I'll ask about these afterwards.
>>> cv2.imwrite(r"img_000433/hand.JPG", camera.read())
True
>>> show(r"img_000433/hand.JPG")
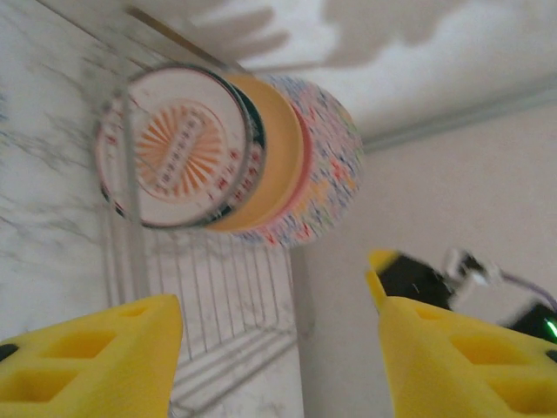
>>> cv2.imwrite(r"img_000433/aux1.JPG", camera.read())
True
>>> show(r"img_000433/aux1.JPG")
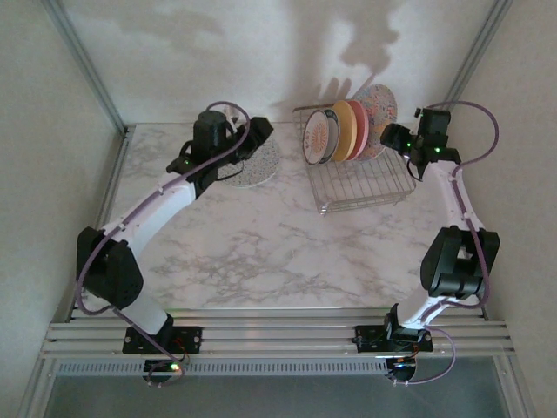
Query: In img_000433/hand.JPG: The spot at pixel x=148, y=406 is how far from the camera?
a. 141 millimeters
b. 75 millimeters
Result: b. 75 millimeters
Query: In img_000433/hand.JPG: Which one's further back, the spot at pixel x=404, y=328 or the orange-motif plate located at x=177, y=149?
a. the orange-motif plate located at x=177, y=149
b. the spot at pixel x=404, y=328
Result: a. the orange-motif plate located at x=177, y=149
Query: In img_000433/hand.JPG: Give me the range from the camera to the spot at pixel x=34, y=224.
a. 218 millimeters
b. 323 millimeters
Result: b. 323 millimeters
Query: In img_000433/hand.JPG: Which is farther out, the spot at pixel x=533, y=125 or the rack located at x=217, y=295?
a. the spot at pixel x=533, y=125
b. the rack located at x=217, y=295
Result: a. the spot at pixel x=533, y=125
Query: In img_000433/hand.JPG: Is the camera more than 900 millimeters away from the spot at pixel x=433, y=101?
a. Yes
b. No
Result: b. No
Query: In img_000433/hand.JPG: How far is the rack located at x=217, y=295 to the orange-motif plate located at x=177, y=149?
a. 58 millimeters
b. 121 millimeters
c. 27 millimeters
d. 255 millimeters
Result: d. 255 millimeters
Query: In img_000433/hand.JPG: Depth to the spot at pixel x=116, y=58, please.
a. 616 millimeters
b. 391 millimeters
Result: b. 391 millimeters
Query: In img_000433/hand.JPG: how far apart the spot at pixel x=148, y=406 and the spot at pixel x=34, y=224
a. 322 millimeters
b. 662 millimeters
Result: a. 322 millimeters
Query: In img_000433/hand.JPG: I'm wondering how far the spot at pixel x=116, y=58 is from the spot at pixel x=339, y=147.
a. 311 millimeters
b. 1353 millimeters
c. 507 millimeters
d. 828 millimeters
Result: a. 311 millimeters
